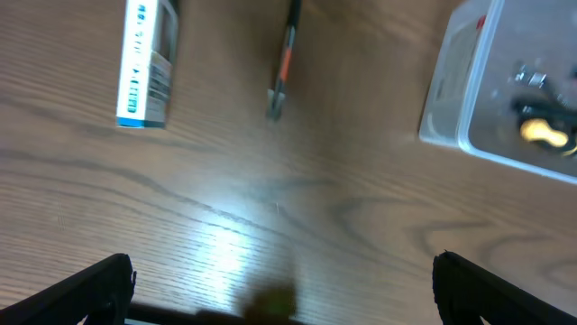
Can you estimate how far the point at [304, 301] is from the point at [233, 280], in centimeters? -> 9.2
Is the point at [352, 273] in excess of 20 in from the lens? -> No
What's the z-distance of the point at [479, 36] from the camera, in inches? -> 10.4
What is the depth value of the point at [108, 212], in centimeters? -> 33.2
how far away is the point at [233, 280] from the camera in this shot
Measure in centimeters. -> 35.4
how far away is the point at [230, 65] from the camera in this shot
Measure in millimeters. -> 331
